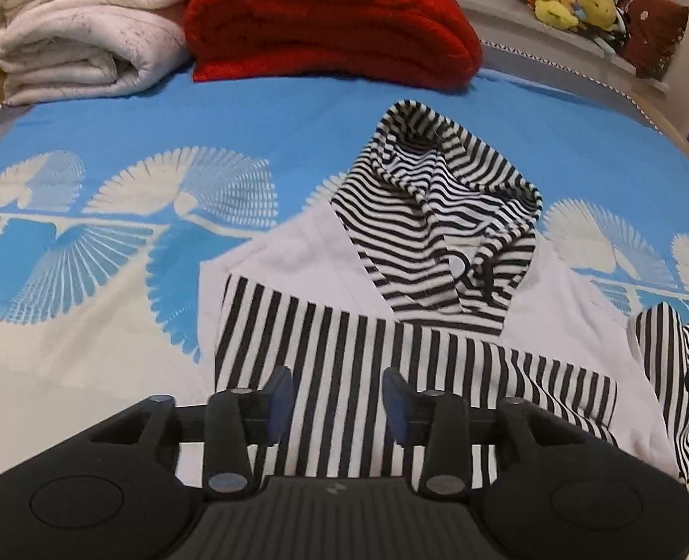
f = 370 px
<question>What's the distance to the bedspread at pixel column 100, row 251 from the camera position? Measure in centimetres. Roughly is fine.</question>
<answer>36 cm</answer>
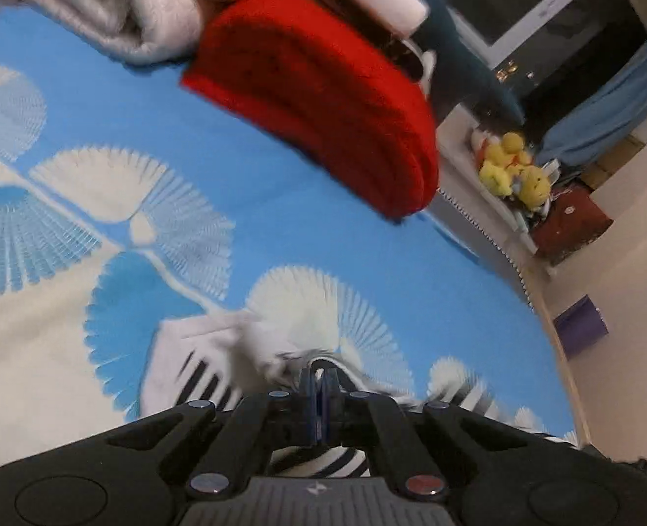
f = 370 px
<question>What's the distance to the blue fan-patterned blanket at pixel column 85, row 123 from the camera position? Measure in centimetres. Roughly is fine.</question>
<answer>39 cm</answer>
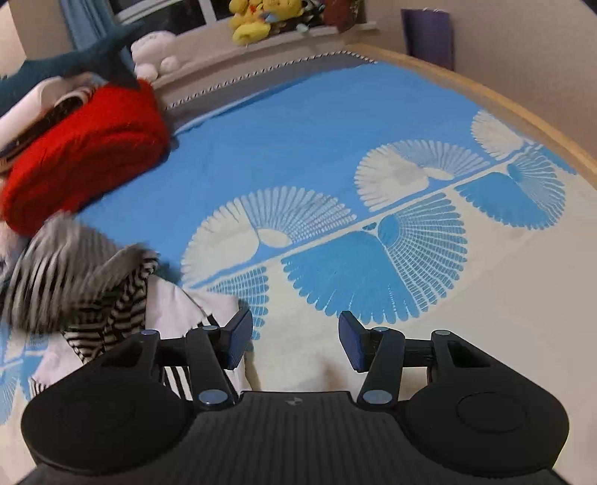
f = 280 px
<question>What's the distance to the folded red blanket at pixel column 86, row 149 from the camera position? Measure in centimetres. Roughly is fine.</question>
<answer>51 cm</answer>
